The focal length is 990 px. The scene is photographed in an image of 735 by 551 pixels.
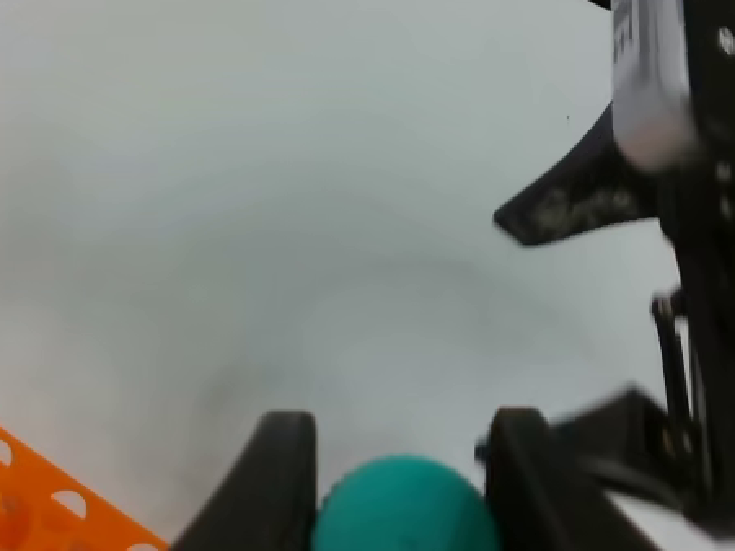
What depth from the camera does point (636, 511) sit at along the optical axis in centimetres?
43.2

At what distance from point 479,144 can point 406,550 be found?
18.16 inches

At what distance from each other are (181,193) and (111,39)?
0.392ft

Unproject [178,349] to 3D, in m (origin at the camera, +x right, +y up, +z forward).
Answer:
(-0.085, -0.033, 0.448)

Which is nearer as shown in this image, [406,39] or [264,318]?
[264,318]

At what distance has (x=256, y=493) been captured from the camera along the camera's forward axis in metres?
0.10

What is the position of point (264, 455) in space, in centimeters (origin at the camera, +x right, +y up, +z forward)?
(-1.1, -1.9, 10.7)

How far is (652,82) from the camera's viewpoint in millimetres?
213

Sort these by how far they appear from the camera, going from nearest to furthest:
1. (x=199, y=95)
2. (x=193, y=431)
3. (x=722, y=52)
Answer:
(x=722, y=52), (x=193, y=431), (x=199, y=95)

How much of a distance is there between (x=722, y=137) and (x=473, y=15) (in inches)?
16.79

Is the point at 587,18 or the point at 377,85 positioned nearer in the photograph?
the point at 377,85

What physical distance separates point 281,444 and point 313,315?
1.180ft

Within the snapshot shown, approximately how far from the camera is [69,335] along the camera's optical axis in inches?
17.51

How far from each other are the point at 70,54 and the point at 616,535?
51.4cm

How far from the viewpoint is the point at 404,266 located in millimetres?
493

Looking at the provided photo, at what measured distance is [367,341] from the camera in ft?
1.52

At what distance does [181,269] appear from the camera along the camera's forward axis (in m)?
0.47

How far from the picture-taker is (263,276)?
18.81 inches

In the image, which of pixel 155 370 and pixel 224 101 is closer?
pixel 155 370

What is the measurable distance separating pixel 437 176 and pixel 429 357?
0.376ft

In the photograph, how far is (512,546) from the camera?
105 mm

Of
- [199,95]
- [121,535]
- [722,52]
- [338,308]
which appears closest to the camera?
[722,52]

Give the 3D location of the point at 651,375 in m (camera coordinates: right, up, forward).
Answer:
(0.135, -0.048, 0.474)
